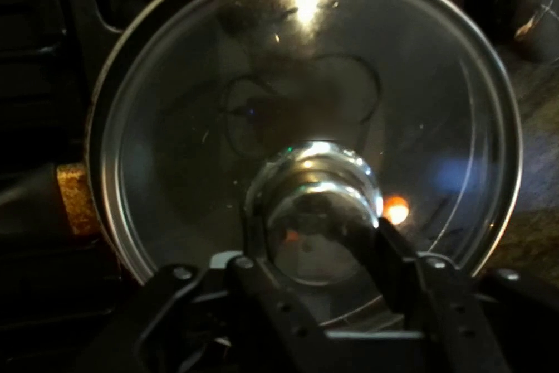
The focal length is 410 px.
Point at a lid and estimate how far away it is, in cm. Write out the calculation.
Pixel: (244, 80)
Edge pixels: (90, 160), (520, 160)
Span in the image = 520 - 90 = 430 px
Real span ≈ 19.7 cm
Distance from the camera = focal length × real span / span in the image = 410 × 19.7 / 430 = 18.8 cm
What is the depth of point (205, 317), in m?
0.12
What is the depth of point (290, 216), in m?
0.16
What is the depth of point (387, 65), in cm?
17.4
